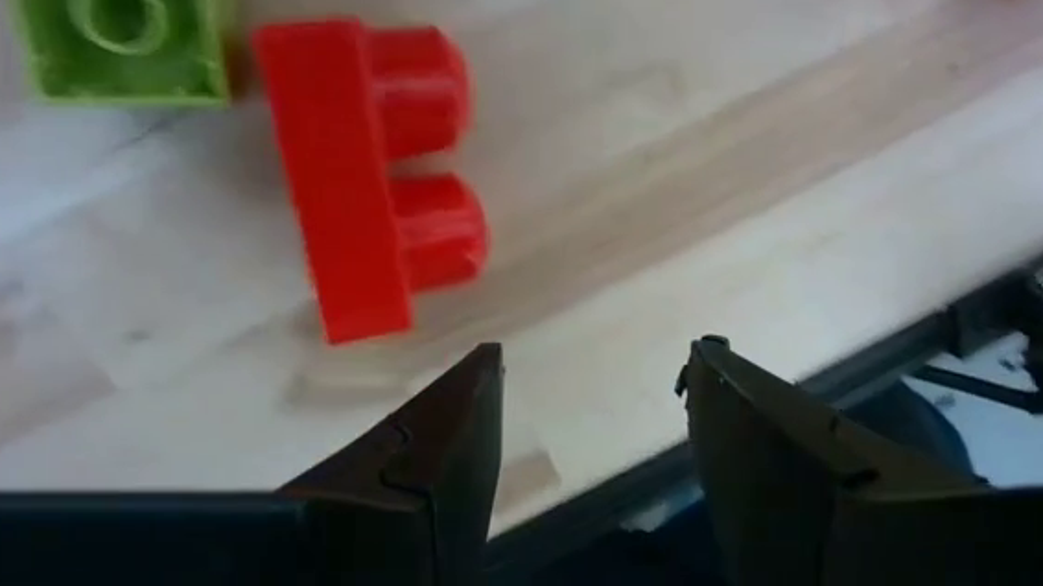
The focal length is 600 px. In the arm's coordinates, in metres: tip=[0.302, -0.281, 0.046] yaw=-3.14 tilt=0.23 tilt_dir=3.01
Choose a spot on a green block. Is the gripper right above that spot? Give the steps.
Green block: pixel (113, 8)
Going straight down, the gripper lands at: (527, 254)
Offset right in the image ≈ -0.080 m
Offset up in the image ≈ 0.061 m
Image right, in the arm's axes = (cos(yaw), sin(yaw)) = (cos(-3.14), sin(-3.14)) = (-1.000, -0.002)
Image up, in the arm's axes = (-sin(yaw), cos(yaw)) = (0.002, -1.000)
Move = offset right × image right + offset up × image up = -0.080 × (-1.000, -0.002) + 0.061 × (0.002, -1.000) = (0.080, -0.061) m
Target = tip + move = (0.302, -0.281) + (0.080, -0.061) = (0.382, -0.342) m
Length of the move = √(0.080² + (-0.061)²) = 0.101 m
Lined up (within 0.02 m)? 0.101 ≥ 0.02, so no
